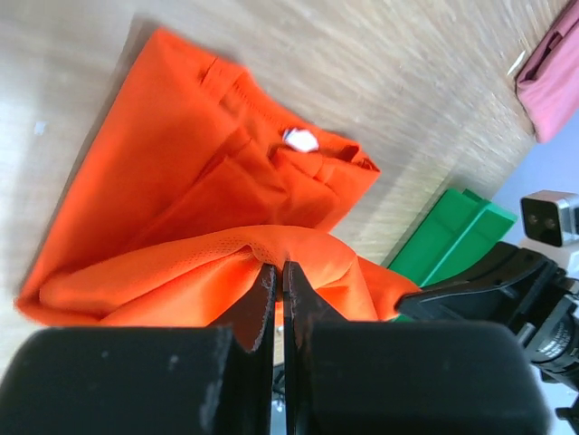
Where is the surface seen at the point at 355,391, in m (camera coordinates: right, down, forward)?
(0.006, 0.015, 0.030)

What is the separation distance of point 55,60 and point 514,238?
2.574 feet

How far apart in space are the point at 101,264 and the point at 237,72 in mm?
133

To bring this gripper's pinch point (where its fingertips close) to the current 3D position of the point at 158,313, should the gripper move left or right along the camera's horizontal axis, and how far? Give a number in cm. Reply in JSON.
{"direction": "left", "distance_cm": 6.8}

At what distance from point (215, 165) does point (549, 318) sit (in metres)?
0.269

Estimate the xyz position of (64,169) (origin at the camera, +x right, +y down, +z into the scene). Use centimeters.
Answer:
(-11.8, -2.6, 18.5)

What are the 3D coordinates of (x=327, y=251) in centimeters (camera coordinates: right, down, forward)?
(2.0, 1.7, 19.3)

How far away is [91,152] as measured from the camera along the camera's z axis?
0.603 ft

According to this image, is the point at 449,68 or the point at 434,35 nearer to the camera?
the point at 434,35

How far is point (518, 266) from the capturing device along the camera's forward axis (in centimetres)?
27.6

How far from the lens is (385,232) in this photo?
1.592 ft

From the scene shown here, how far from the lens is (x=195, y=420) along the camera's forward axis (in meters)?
0.029

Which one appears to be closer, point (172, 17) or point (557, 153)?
point (172, 17)

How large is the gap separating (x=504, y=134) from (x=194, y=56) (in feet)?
1.666

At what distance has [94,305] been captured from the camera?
0.197m

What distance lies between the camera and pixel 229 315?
87 mm

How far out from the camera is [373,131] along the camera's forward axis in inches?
12.91

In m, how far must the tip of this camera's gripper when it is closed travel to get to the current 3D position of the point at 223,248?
0.042

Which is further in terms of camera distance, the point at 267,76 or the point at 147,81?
the point at 267,76

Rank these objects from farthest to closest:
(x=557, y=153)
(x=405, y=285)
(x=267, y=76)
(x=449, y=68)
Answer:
(x=557, y=153) > (x=449, y=68) > (x=405, y=285) > (x=267, y=76)

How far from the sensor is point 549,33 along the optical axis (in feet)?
1.339

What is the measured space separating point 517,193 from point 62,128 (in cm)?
75.9

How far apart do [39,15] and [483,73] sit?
0.401 m

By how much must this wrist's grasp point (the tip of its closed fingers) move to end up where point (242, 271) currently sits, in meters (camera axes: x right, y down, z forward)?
(-0.022, 0.009, 0.038)

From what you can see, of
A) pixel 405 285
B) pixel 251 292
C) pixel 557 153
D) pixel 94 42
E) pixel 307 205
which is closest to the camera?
pixel 251 292

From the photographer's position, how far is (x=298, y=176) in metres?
0.279

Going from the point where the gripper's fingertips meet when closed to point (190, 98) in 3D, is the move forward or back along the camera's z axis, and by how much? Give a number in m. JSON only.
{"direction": "forward", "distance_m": 0.043}
